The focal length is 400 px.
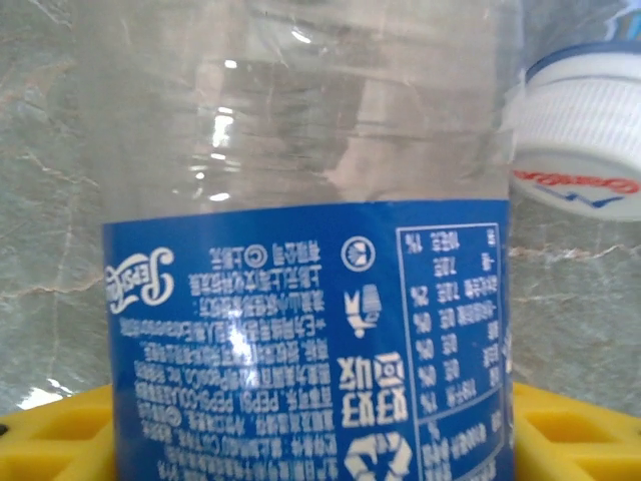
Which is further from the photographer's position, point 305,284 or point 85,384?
point 85,384

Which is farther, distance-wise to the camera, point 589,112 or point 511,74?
point 511,74

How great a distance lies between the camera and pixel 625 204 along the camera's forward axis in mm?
72

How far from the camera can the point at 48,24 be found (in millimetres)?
92

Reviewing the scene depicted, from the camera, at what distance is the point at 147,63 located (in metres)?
0.094

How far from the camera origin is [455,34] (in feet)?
0.332

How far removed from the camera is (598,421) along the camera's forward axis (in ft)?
0.216

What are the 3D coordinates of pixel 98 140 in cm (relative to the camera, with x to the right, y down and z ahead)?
(-5.2, -2.4, 9.3)

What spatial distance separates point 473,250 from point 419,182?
0.045 m

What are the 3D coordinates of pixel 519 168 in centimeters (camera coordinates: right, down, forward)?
(4.0, -1.4, 7.7)

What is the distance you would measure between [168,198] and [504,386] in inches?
3.15

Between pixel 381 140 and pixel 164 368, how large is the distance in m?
0.073

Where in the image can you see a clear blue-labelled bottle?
(311, 332)

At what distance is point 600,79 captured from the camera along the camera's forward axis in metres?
0.065

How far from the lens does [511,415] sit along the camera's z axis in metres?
0.062

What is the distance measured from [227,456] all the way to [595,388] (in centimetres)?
10.3

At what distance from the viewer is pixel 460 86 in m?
0.101
